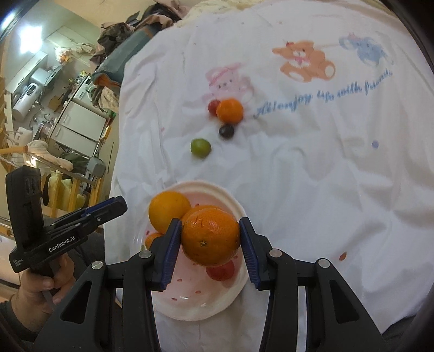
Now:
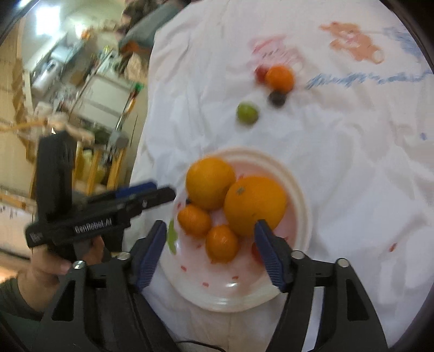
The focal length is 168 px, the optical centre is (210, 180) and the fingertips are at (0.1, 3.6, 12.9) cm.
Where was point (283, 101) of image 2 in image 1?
[232, 132]
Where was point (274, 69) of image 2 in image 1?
[224, 103]
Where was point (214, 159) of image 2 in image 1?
[170, 193]
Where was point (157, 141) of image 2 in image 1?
[126, 175]
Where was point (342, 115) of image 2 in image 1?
[287, 139]
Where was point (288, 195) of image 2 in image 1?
[235, 221]
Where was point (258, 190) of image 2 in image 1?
[210, 216]
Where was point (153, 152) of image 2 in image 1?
[124, 186]
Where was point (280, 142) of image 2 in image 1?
[228, 172]
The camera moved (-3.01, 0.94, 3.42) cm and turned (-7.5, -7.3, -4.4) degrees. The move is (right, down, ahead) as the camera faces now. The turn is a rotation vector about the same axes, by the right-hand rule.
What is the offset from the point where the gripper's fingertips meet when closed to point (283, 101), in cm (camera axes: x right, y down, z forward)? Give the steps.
In image 1: (232, 132)
Lens distortion: too large to triangulate
Depth by eye: about 19.8 cm
Right of the camera: about 10.1 cm
Down from the camera: about -11.0 cm
From the fingertips = (right, down, depth) - fingertips = (10.1, -11.0, 19.8) - (0.1, 3.6, 12.9) = (10.0, -14.6, 6.9) cm
Would the fingertips close on that exact spot? no
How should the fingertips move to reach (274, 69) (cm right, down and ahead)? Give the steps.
In image 1: (224, 103)
Lens distortion: too large to triangulate
Depth by eye: about 18.8 cm
Right of the camera: about 9.2 cm
Down from the camera: about -15.8 cm
From the fingertips = (right, down, depth) - fingertips = (9.2, -15.8, 18.8) - (0.1, 3.6, 12.9) = (9.1, -19.4, 5.9) cm
Would the fingertips close on that exact spot? no
